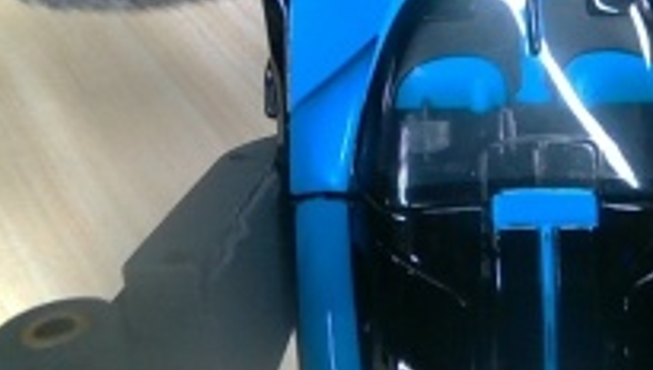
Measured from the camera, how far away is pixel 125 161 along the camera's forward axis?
240 millimetres

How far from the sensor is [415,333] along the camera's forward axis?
72mm

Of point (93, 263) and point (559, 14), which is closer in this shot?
point (559, 14)

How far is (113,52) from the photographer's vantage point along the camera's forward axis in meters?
0.25

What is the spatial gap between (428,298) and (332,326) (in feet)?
0.04

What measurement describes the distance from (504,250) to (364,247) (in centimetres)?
1.6

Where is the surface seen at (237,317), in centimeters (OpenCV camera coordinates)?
(-0.8, 1.3, 7.2)

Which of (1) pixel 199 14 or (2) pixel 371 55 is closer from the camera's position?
(2) pixel 371 55

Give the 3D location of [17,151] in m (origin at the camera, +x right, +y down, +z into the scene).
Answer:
(-0.100, -0.012, 0.252)

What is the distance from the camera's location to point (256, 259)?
7.5cm

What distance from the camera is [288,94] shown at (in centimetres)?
7.9

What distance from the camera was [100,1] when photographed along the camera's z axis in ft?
0.52

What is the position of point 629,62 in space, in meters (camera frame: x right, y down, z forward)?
(0.031, -0.013, 0.067)

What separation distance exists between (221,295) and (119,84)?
0.642ft

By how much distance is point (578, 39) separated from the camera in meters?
0.07

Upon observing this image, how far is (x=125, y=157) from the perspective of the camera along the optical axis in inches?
9.47

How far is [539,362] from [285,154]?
3.6cm

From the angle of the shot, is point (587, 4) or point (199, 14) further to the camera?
point (199, 14)

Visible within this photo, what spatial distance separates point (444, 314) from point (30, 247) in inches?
7.83

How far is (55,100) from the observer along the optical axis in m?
0.25

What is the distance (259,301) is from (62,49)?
0.21m
